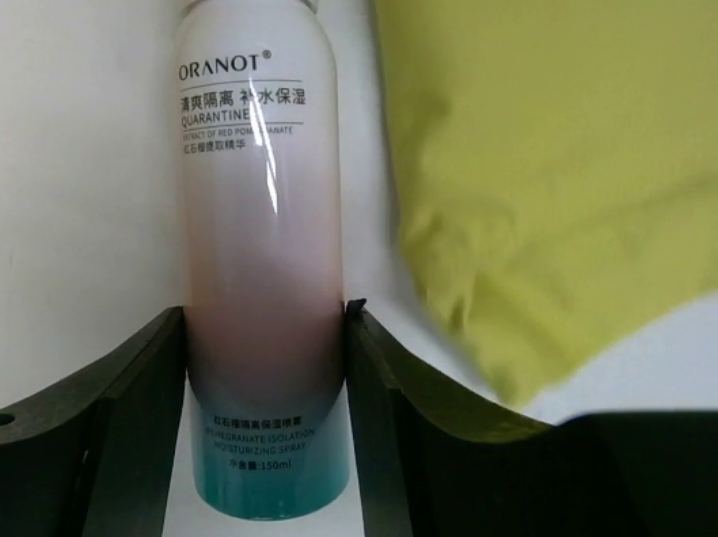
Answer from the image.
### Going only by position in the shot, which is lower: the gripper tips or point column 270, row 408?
Point column 270, row 408.

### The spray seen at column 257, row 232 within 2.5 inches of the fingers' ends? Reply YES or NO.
YES.

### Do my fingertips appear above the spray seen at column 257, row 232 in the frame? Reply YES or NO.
NO.

